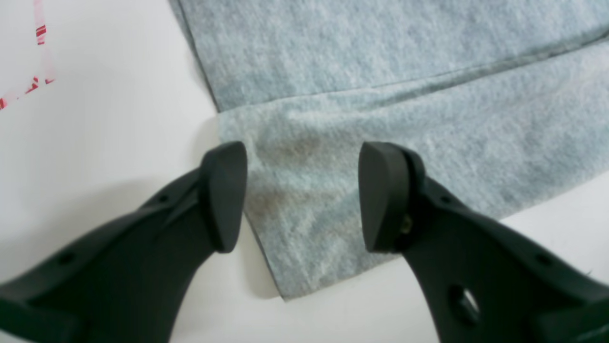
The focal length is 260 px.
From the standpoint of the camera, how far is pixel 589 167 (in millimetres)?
166

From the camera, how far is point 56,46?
0.18 m

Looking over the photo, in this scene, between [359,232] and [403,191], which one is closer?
[403,191]

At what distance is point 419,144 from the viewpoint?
0.17 m

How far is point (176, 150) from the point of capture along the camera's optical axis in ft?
0.58

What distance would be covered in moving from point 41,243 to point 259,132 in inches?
7.18

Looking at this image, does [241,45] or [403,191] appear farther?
[241,45]

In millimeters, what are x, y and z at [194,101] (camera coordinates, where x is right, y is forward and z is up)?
(-78, 176, 50)

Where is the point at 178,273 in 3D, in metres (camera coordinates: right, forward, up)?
(-0.039, 0.077, -0.030)

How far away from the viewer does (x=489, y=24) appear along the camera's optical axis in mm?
167

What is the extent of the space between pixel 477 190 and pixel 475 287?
126 mm

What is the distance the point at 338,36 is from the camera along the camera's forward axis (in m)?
0.17

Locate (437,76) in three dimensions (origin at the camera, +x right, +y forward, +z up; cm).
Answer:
(8.4, 16.8, 6.4)

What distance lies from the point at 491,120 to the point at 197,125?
0.639 ft

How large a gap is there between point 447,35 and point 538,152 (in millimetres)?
97

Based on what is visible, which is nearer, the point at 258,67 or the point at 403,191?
the point at 403,191

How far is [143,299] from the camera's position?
2.54 inches

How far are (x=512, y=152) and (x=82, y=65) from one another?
0.982 feet

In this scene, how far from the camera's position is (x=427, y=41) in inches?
6.62

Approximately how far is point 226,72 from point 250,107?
30 mm

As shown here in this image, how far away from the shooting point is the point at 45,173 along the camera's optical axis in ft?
0.60
